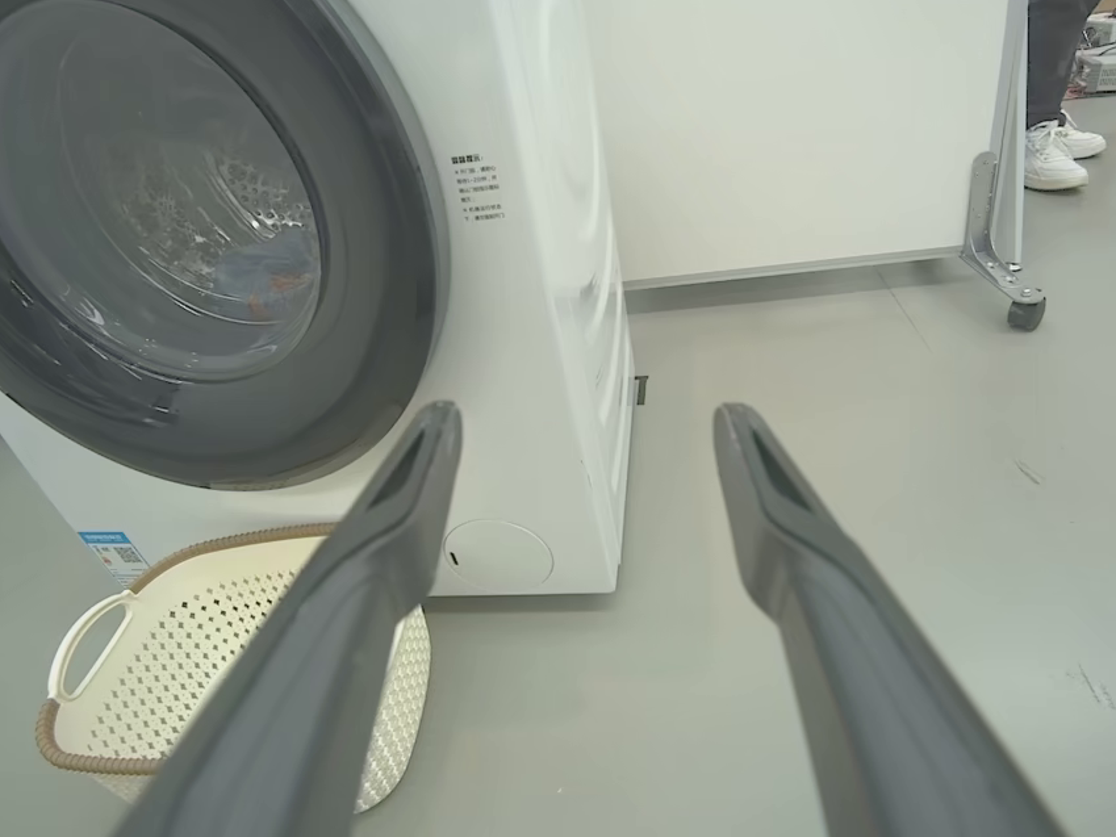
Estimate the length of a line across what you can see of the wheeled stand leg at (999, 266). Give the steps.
Actual size ≈ 25.8 cm
Edges: (970, 180), (1020, 328)
Apparent size = √((1020 - 970)² + (328 - 180)²) = 156 px
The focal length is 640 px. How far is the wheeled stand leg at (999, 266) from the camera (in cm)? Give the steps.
Distance = focal length × actual size / apparent size = 640 × 25.8 / 156 = 105.8 cm
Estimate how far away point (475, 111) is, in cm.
41.6
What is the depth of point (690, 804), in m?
0.510
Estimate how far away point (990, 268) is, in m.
1.054
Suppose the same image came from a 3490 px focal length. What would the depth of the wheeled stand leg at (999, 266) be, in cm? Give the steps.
Distance = focal length × actual size / apparent size = 3490 × 25.8 / 156 = 577.2 cm
